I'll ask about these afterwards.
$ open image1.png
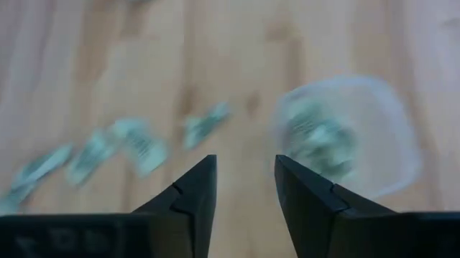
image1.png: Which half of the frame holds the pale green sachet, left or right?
left
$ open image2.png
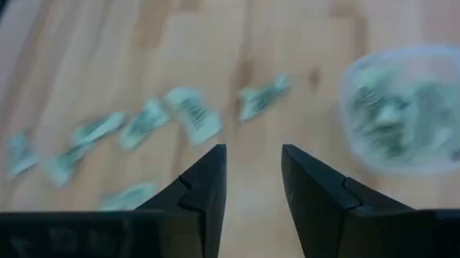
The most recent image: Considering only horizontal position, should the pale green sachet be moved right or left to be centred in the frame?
right
